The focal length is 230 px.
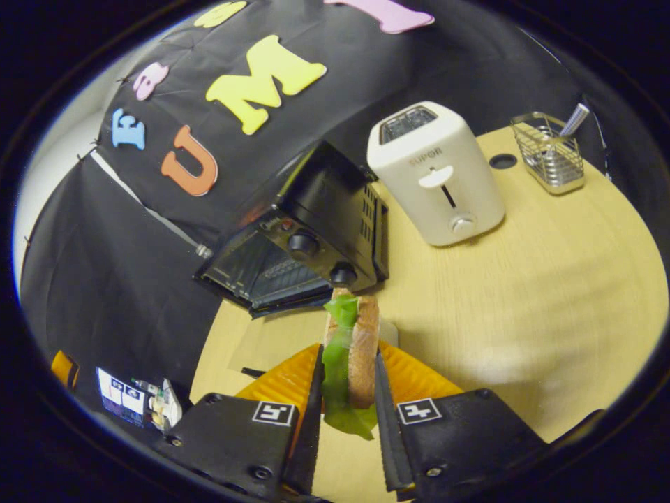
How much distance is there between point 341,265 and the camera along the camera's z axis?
0.881 feet

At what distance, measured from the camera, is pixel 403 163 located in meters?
0.194

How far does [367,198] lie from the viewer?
361mm

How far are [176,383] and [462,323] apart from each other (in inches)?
55.88

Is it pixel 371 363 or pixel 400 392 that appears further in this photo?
pixel 371 363

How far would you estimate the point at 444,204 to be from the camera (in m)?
0.215

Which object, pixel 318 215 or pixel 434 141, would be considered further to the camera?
pixel 318 215

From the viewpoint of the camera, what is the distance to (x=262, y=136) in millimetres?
596

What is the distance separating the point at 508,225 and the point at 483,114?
0.413m

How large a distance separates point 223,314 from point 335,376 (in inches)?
31.10

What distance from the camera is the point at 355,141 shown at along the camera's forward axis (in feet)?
1.788

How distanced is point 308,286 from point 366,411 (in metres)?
0.291

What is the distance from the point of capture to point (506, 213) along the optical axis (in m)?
0.228

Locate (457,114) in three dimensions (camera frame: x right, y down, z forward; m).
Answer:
(0.123, -0.159, 0.162)

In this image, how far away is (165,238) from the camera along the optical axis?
2.669 feet

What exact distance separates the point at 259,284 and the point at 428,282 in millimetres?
369

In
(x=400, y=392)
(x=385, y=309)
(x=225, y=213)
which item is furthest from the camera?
(x=225, y=213)

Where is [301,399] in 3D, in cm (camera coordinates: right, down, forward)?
(-1.5, 7.1, 7.6)

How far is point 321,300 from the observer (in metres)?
0.348

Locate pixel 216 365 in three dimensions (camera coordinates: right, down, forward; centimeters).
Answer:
(-37.5, 40.1, 55.1)

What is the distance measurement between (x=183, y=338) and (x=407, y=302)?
1.358m

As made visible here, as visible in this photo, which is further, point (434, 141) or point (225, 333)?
point (225, 333)

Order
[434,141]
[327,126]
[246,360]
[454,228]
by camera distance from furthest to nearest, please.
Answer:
[327,126], [246,360], [454,228], [434,141]
